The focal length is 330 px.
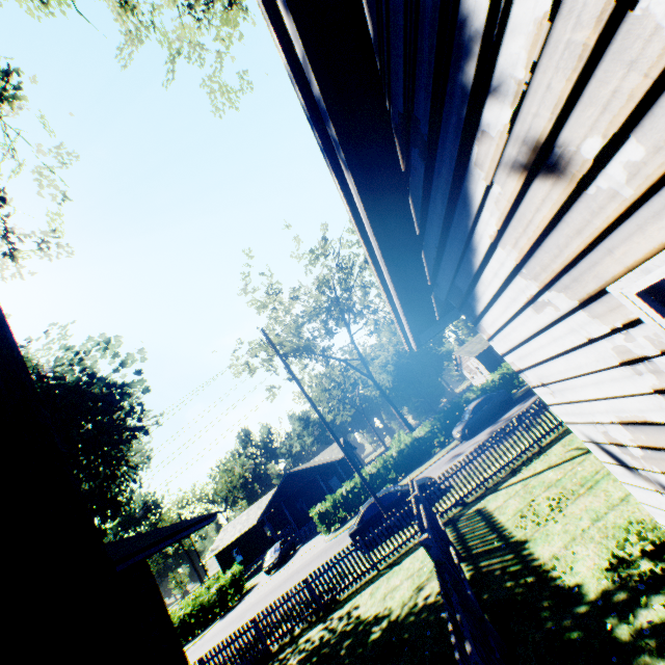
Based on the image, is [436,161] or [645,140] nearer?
[645,140]

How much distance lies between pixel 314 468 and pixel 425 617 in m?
31.3

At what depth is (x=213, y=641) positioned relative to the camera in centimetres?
2073

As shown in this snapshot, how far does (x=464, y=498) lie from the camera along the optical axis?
12.6 m

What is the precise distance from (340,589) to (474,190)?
14.6 metres

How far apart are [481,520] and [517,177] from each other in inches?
439

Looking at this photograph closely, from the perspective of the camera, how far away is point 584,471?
8.61m

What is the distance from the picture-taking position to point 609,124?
1354mm

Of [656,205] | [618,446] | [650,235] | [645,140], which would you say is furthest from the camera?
[618,446]

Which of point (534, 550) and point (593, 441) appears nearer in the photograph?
point (593, 441)

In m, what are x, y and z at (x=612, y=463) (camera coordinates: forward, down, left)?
(3.25, 1.28, -2.73)

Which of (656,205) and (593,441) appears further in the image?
(593,441)

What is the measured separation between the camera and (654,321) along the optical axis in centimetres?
177

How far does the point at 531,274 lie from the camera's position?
2.42 meters

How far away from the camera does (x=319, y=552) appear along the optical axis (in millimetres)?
23297

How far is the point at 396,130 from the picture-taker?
270 centimetres

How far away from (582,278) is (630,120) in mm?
964

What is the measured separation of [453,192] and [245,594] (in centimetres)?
3673

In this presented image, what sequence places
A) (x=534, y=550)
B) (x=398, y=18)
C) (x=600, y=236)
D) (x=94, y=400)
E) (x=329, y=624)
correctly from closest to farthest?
(x=600, y=236) → (x=398, y=18) → (x=534, y=550) → (x=329, y=624) → (x=94, y=400)

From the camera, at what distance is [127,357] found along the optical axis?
687 inches

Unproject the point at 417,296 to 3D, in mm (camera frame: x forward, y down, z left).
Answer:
(4449, -480, -1133)

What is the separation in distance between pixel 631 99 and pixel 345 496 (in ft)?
99.7

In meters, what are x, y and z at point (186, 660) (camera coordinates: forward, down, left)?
(5.68, 5.60, 2.50)
